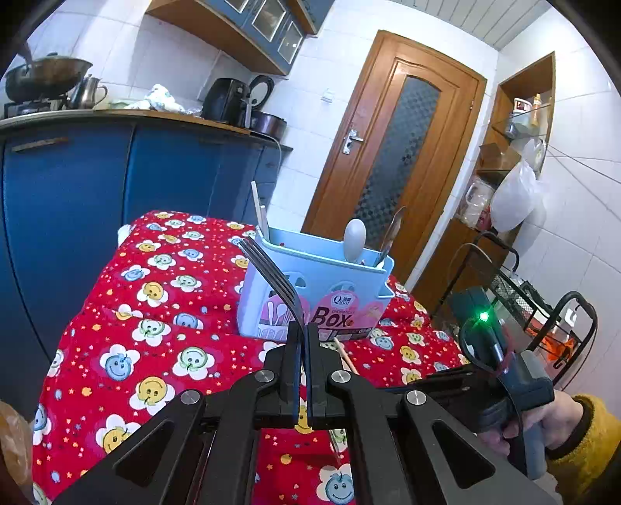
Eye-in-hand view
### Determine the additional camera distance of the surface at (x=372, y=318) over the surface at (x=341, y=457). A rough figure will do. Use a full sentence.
The front-to-back separation from the surface at (x=341, y=457) back to the surface at (x=372, y=318) is 0.15 m.

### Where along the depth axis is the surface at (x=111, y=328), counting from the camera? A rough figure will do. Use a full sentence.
The range from the camera to the surface at (x=111, y=328) is 0.18 m.

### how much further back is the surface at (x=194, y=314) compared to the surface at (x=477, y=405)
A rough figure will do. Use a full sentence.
From the camera, the surface at (x=194, y=314) is more distant than the surface at (x=477, y=405) by 0.15 m.

